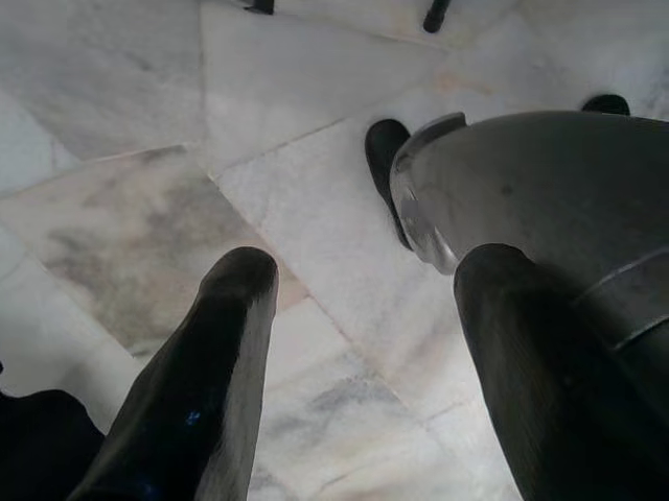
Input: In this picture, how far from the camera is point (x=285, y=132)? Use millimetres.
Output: 540 millimetres
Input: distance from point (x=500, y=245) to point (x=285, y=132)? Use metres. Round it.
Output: 0.48 metres
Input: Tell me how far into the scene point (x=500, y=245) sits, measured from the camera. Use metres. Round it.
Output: 0.09 metres
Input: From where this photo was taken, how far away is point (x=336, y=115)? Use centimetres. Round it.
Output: 53 centimetres
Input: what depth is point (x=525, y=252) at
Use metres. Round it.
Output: 0.11 metres
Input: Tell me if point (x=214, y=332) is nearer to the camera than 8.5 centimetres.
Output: Yes
